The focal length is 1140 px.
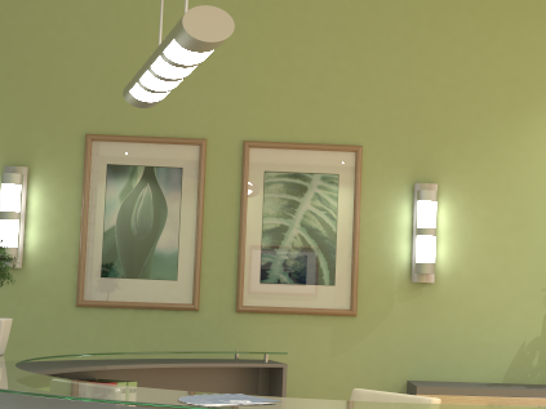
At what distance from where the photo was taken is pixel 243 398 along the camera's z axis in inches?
126

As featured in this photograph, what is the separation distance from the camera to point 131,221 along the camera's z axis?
668 centimetres

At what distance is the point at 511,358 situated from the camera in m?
6.60

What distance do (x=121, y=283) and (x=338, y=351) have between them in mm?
1308

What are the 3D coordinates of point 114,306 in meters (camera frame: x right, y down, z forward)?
(-0.90, 0.58, 6.61)

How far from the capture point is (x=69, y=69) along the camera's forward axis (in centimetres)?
675

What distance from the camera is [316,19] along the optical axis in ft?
22.2

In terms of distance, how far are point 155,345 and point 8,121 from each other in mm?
1547

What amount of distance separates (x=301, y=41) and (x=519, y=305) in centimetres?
201

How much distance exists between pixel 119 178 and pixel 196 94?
663 millimetres

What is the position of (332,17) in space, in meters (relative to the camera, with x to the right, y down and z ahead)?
(0.35, -1.11, 6.77)

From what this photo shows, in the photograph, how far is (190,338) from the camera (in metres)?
6.62

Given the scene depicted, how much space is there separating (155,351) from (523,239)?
2325mm

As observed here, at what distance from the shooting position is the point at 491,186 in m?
6.69

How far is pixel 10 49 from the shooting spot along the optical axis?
6761mm

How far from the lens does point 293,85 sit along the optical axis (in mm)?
6740

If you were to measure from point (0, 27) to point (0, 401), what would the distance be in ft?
12.2

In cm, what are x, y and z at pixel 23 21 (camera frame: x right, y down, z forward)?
(-145, -107, 677)
